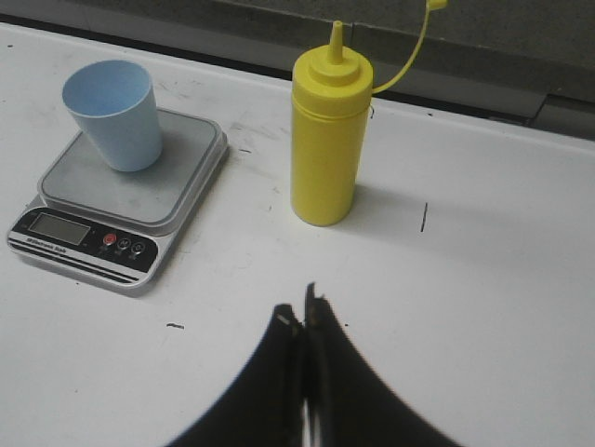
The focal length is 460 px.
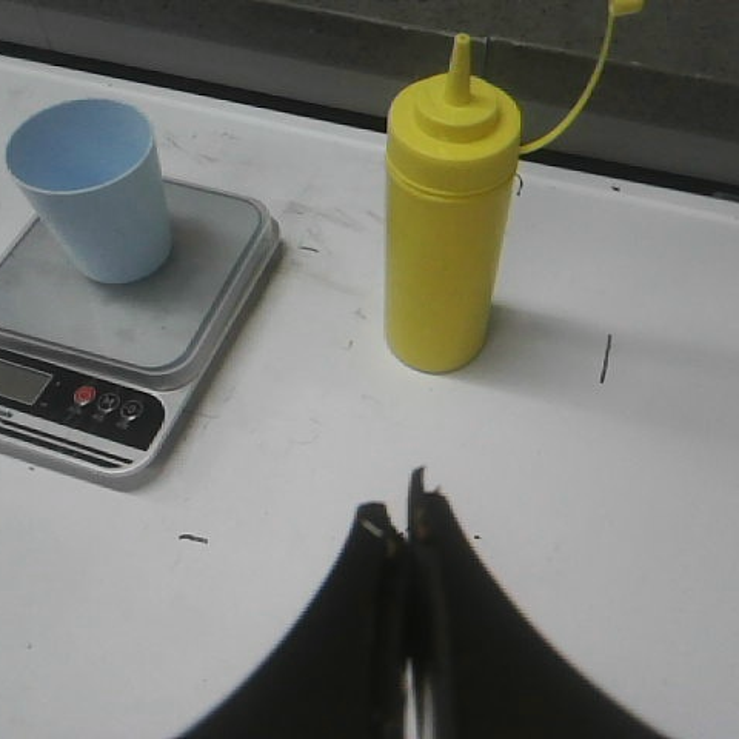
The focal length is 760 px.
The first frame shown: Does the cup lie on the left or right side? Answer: left
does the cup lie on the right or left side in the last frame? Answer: left
